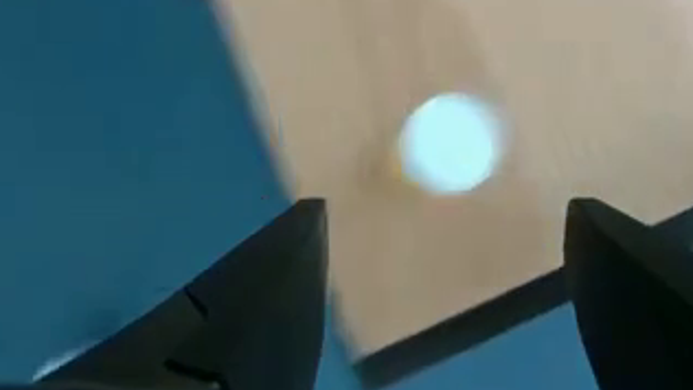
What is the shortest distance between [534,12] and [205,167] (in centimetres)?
20.4

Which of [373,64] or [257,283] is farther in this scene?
[373,64]

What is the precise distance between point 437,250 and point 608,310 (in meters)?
0.16

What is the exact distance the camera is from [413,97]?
0.838 feet

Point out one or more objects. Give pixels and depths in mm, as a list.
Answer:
- white cap [448, 143]: 194 mm

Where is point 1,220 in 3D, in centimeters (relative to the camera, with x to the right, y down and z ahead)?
(-17.6, 1.2, 38.3)

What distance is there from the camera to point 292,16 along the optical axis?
253 mm

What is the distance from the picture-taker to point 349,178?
25.2cm

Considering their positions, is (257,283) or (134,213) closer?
(257,283)

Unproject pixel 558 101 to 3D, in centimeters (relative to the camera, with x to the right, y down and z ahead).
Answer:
(7.9, -3.5, 26.0)

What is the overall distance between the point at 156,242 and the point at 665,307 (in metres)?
0.34

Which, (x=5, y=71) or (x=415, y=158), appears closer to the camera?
(x=415, y=158)

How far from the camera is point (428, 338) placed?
8.62 inches

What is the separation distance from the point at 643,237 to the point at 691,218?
6.10 inches

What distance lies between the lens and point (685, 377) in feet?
0.25

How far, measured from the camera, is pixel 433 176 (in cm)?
19.3

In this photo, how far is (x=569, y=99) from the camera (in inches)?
10.25

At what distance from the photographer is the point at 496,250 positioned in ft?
0.84
